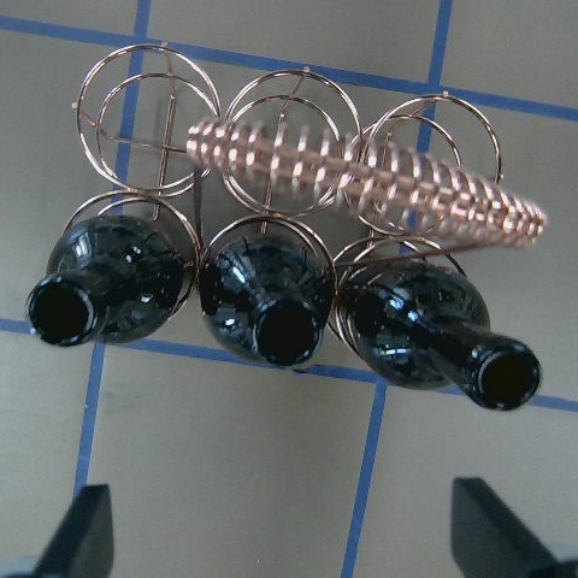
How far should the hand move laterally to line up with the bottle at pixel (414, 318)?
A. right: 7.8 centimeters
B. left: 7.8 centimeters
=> A
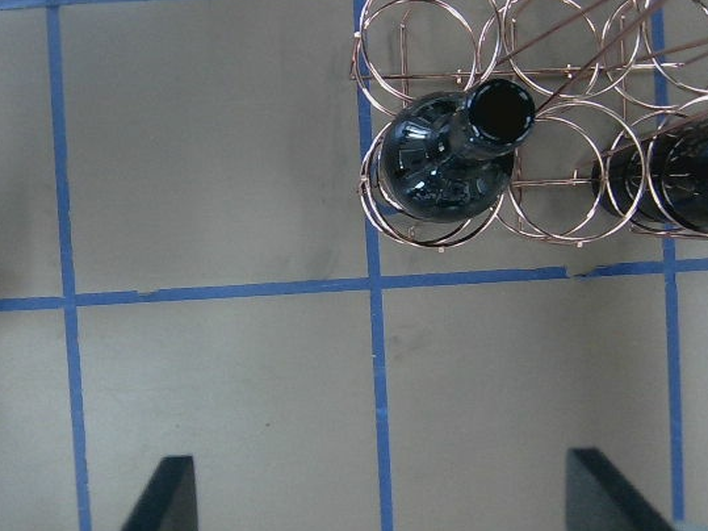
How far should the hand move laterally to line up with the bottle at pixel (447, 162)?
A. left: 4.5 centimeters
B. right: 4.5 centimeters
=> B
